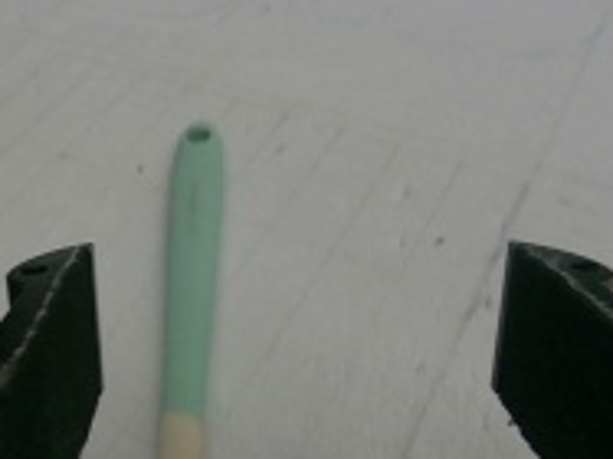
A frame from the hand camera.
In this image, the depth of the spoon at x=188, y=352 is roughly 176 mm.
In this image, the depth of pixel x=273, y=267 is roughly 195 mm.
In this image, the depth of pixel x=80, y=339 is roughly 90 mm.
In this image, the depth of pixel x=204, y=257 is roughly 197 mm.
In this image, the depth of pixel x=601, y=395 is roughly 82 mm.
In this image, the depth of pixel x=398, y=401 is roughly 167 mm.
